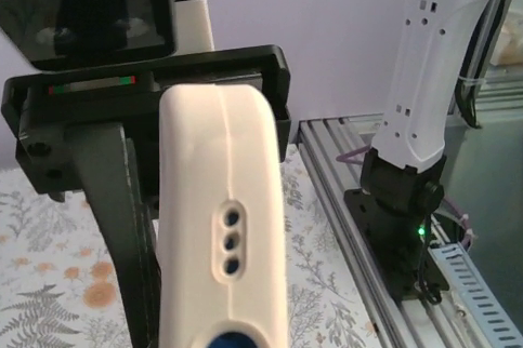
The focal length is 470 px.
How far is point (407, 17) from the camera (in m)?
0.435
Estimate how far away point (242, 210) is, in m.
0.061
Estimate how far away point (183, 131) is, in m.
0.066
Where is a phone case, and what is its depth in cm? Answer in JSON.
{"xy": [225, 186], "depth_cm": 6.2}
